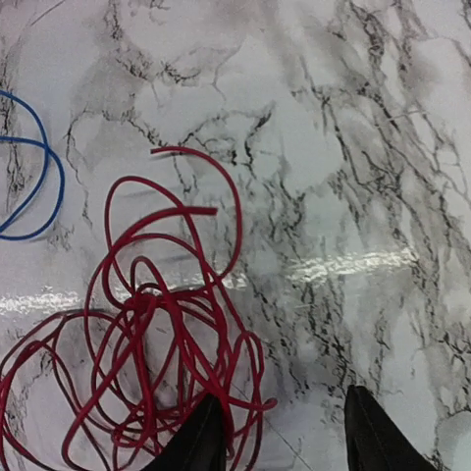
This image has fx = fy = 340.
Compute the left/right, up/down and forward/back components of the move to the red coil at column 138, row 431, in the hand frame. (Unit: mm)
left 67, down 48, forward 12
